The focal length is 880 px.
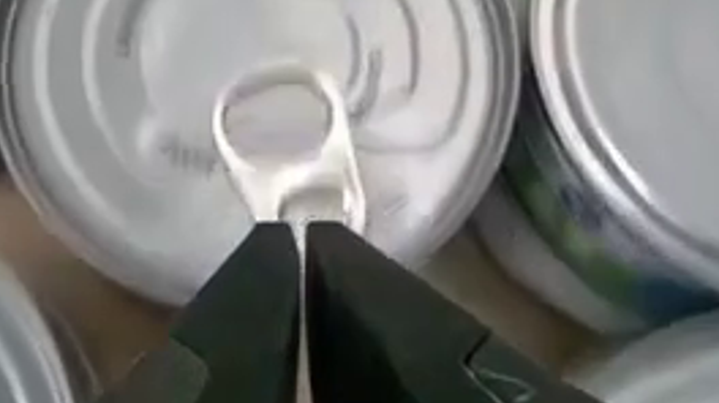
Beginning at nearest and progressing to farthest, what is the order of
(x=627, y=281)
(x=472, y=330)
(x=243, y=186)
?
1. (x=472, y=330)
2. (x=243, y=186)
3. (x=627, y=281)

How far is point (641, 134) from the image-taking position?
0.137 m

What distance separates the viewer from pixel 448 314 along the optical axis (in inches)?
3.23

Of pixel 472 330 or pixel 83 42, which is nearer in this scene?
pixel 472 330

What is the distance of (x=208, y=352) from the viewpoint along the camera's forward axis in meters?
0.071

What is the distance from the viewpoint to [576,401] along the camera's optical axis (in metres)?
0.068

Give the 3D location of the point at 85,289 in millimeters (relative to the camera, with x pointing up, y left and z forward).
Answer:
(-19, 59, 185)

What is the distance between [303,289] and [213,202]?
1.59 inches

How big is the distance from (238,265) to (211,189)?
0.042 meters

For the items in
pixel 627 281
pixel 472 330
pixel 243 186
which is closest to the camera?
pixel 472 330

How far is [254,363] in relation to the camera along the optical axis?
0.070 metres

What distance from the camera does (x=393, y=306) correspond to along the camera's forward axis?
8.3 cm

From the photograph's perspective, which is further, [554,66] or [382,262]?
[554,66]

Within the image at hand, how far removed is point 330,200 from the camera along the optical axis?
0.403 feet

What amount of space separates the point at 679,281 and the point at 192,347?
90 millimetres

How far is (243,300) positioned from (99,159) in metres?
0.057

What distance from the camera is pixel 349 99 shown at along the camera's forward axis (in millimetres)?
139

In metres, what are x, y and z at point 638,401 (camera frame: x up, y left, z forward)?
(-0.026, -0.035, 0.125)

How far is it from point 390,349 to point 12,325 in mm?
72

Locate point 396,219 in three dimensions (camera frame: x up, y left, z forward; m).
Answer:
(-0.002, -0.005, 0.128)

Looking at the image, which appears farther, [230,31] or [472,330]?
[230,31]

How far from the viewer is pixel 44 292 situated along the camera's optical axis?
183 millimetres

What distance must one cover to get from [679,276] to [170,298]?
0.073 metres
